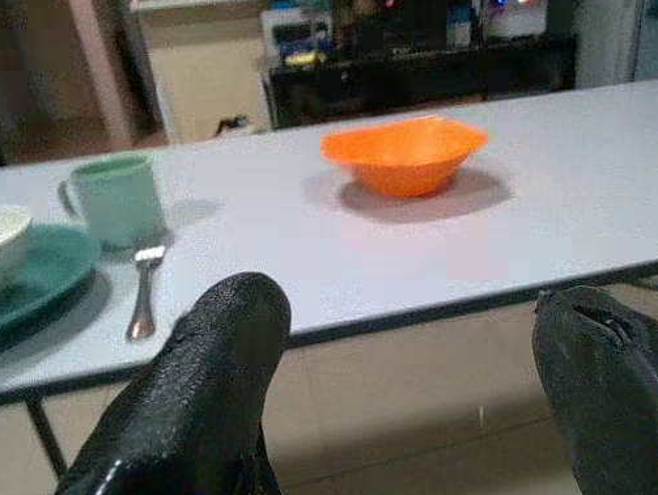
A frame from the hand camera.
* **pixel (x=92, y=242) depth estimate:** 19.1 inches
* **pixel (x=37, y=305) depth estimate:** 15.1 inches
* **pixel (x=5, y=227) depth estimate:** 18.0 inches
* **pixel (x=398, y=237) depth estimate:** 19.7 inches
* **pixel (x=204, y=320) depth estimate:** 3.1 inches
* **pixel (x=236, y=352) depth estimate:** 3.0 inches
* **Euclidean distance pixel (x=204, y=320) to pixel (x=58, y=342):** 14.2 inches
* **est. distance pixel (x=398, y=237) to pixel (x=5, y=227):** 13.1 inches
